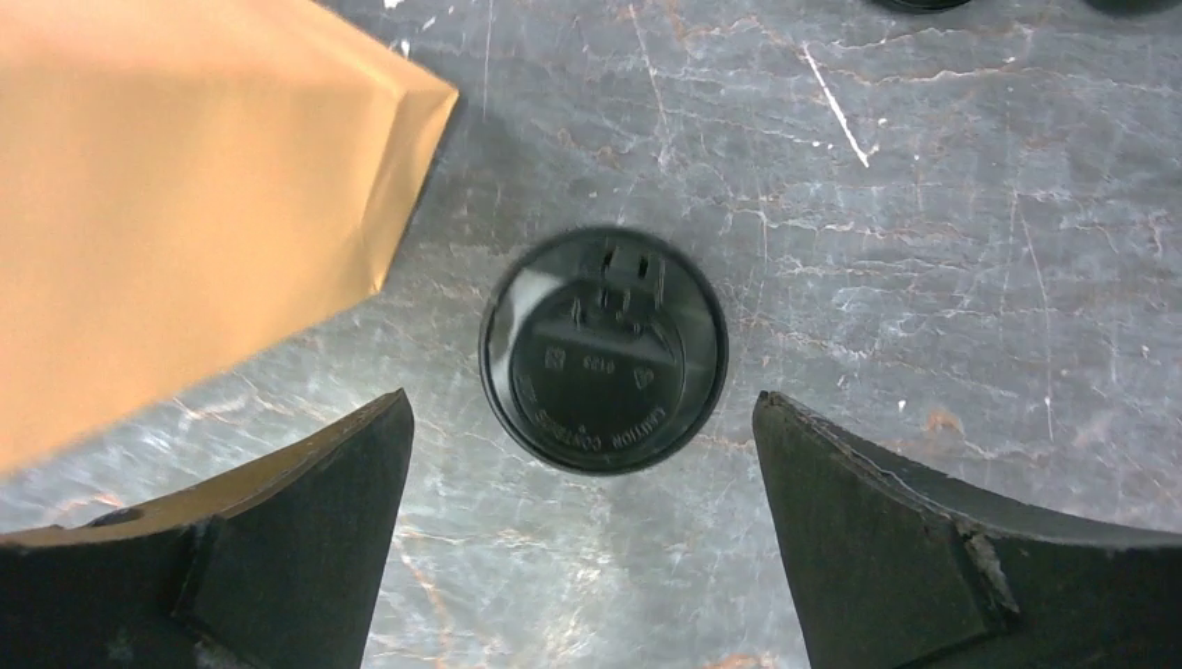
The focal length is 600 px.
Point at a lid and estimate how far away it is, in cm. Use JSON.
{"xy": [605, 324], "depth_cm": 20.0}
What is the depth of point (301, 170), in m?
0.20
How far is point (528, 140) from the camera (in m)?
0.31
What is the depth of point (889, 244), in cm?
30.2
